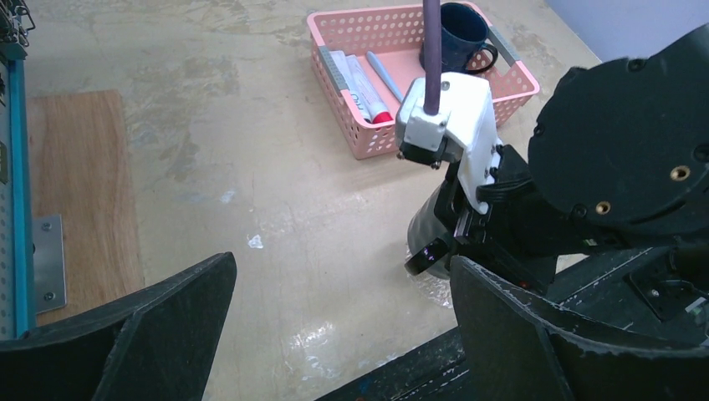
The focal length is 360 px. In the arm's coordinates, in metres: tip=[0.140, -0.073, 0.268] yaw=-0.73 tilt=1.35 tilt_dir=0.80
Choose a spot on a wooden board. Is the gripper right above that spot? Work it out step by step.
Wooden board: pixel (79, 173)
Where the gripper would land: (305, 347)
Error right in the picture ≈ -0.267 m
Error up in the picture ≈ 0.173 m
Picture right, in the arm's axes = (cos(yaw), sin(yaw)) = (cos(-0.73), sin(-0.73)) = (0.745, -0.667)
Picture up, in the arm's axes = (-sin(yaw), cos(yaw)) = (0.667, 0.745)
Move = error right * picture right + error up * picture up = -0.267 * (0.745, -0.667) + 0.173 * (0.667, 0.745) = (-0.084, 0.307) m
Goal = tip + move = (0.140, -0.073) + (-0.084, 0.307) = (0.056, 0.234) m
Length of the move = sqrt((-0.084)^2 + 0.307^2) = 0.318 m
Lined up (within 0.02 m)? 0.318 >= 0.02, so no
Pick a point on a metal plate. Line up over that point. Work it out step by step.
Metal plate: pixel (50, 284)
Where the gripper would land: (305, 347)
Error right in the picture ≈ -0.247 m
Error up in the picture ≈ 0.047 m
Picture right, in the arm's axes = (cos(yaw), sin(yaw)) = (cos(-0.73), sin(-0.73)) = (0.745, -0.667)
Picture up, in the arm's axes = (-sin(yaw), cos(yaw)) = (0.667, 0.745)
Move = error right * picture right + error up * picture up = -0.247 * (0.745, -0.667) + 0.047 * (0.667, 0.745) = (-0.153, 0.200) m
Goal = tip + move = (0.140, -0.073) + (-0.153, 0.200) = (-0.013, 0.127) m
Length of the move = sqrt((-0.153)^2 + 0.200^2) = 0.252 m
Lined up before moving (within 0.02 m)? 0.252 >= 0.02, so no
